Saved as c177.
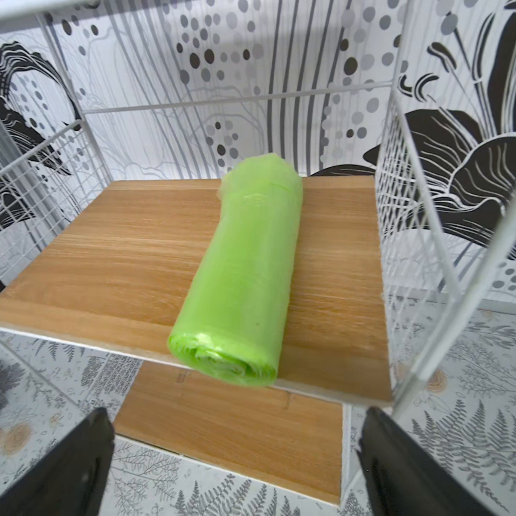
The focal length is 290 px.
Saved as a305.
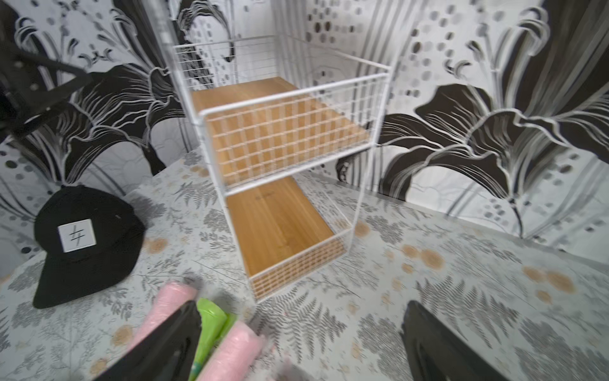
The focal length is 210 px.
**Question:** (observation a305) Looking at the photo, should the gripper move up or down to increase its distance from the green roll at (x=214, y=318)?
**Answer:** up

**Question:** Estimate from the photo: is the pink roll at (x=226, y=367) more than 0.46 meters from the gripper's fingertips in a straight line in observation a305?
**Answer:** no

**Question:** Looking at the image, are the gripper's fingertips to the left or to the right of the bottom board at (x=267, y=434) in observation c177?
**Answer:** left

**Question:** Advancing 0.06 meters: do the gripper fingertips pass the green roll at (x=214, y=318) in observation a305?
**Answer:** no

